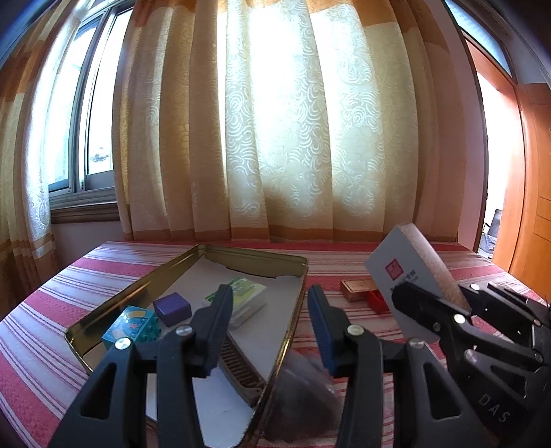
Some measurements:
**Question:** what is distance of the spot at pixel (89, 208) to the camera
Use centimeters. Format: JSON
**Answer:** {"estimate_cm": 50.7}

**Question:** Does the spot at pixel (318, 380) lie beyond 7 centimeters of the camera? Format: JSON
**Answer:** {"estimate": true}

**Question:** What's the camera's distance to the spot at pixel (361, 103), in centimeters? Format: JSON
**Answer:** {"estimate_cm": 42.3}

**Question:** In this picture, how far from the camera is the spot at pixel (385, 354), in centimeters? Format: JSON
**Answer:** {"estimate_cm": 6.3}

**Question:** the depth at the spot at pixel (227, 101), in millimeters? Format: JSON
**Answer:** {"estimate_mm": 401}

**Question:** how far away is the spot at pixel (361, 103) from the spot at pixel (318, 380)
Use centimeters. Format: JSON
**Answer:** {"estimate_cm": 54.0}

